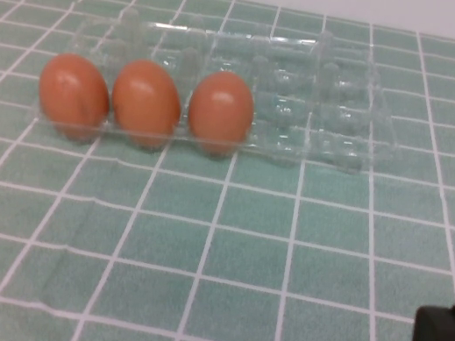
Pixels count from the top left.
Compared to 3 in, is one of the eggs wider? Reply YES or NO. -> NO
